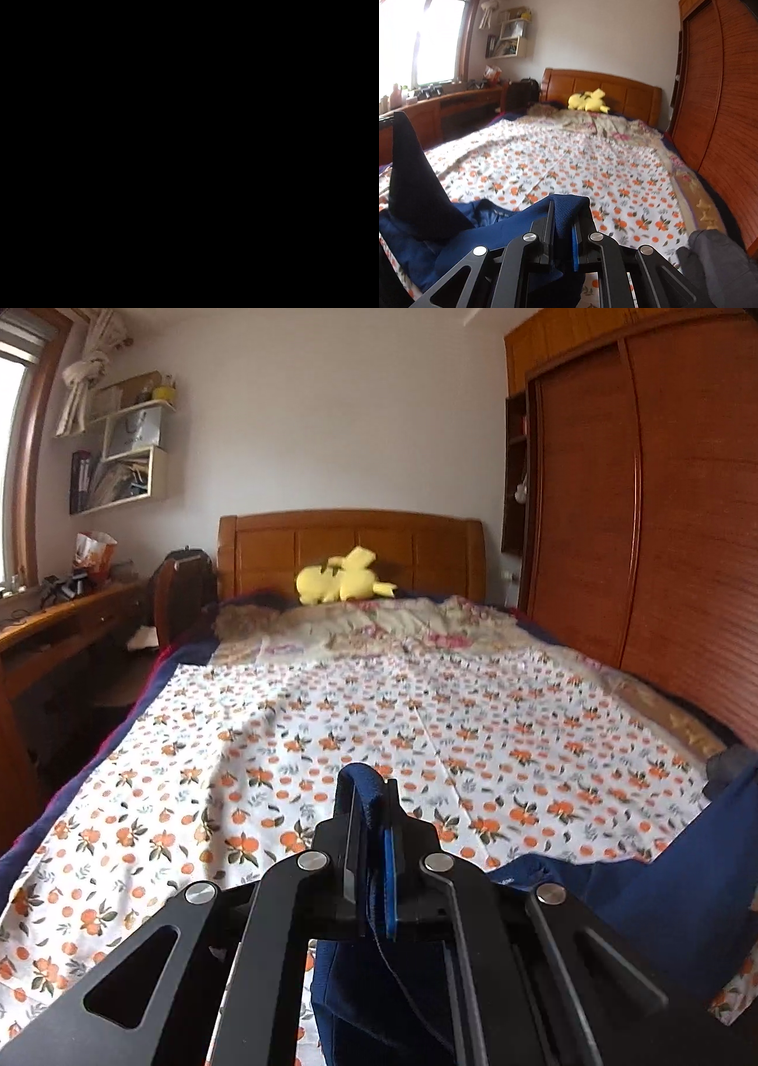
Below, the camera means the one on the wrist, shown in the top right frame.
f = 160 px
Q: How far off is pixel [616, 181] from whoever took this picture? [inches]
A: 25.2 inches.
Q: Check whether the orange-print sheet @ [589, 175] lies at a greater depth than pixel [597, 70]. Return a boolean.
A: False
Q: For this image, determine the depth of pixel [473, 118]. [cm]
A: 154.0 centimetres.
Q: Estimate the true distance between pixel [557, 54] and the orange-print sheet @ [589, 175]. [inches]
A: 74.3 inches.
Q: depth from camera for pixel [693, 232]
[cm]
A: 28.6 centimetres.
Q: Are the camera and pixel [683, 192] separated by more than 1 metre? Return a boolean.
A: False
